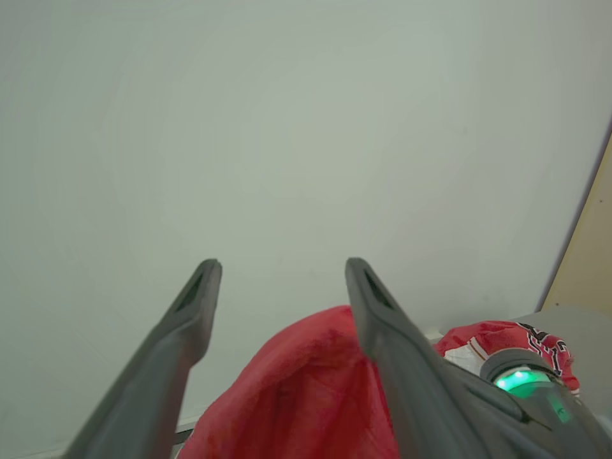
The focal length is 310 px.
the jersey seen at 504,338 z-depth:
54.7 cm
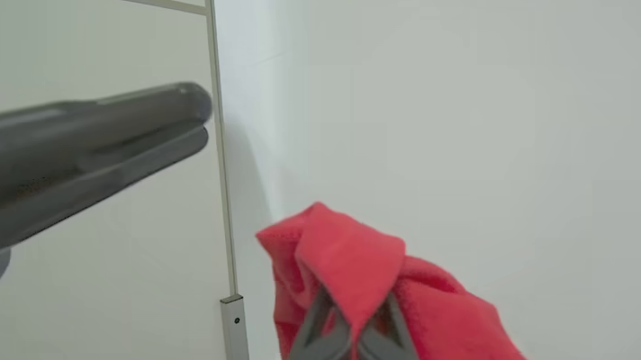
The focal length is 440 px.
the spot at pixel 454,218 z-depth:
55.2 cm
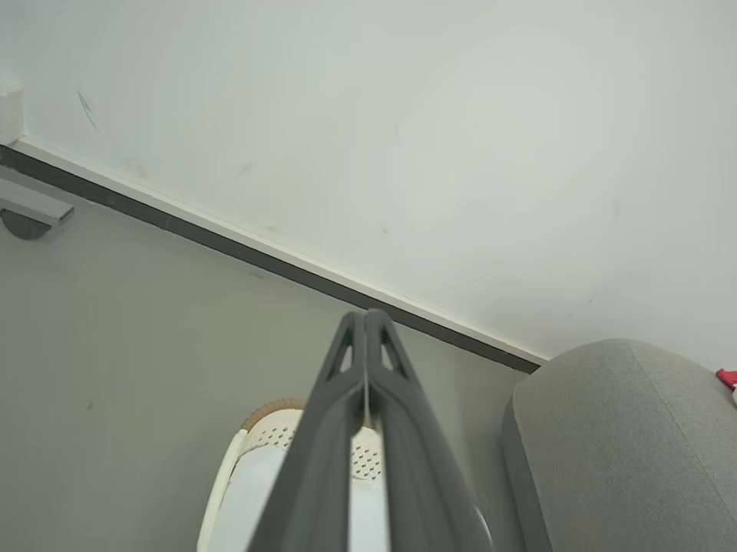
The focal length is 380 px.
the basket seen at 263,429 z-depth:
42.0 cm
